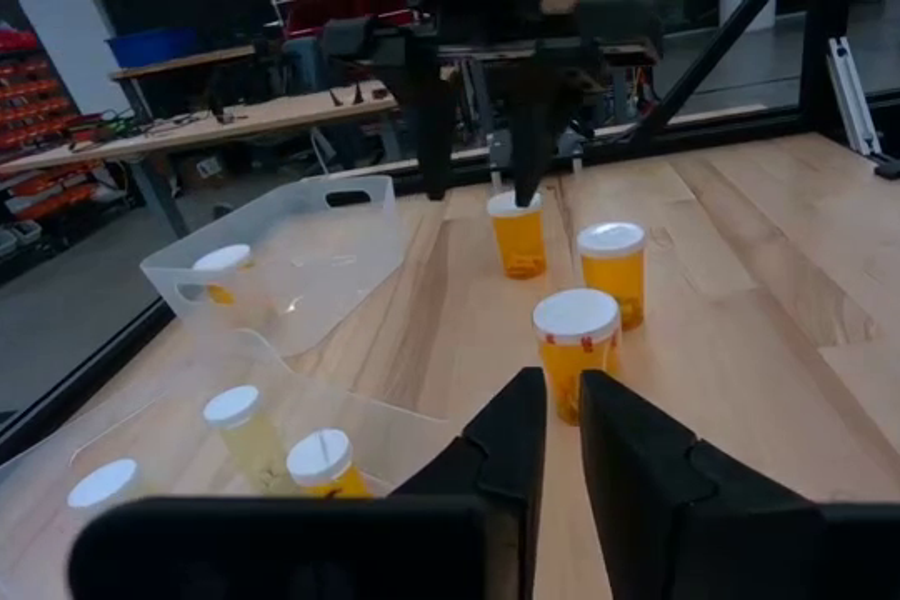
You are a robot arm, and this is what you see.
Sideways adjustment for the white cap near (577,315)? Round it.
Right 0.02 metres.
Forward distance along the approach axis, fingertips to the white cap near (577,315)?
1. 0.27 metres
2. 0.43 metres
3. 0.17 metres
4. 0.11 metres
3
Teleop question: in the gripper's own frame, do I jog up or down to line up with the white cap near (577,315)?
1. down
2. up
1
